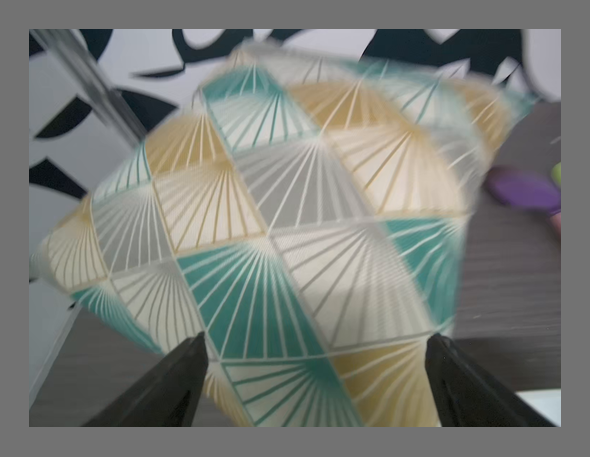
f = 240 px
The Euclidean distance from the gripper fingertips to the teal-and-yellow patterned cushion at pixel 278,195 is 8.6 cm.
